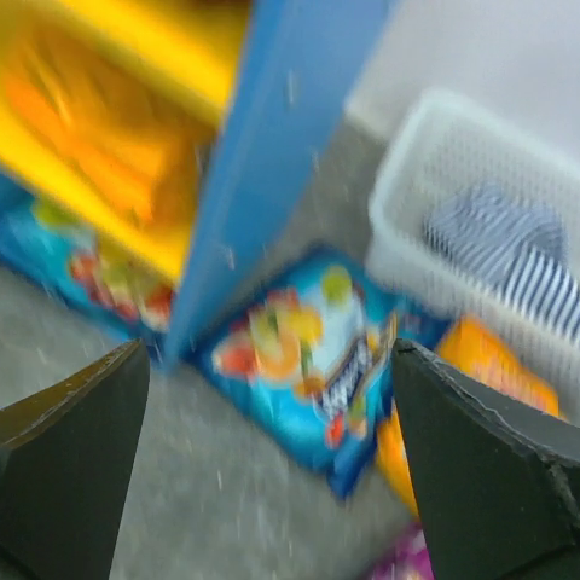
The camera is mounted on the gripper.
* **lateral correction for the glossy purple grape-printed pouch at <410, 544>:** right
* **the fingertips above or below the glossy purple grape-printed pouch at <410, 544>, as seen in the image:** above
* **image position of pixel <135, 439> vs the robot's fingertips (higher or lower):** lower
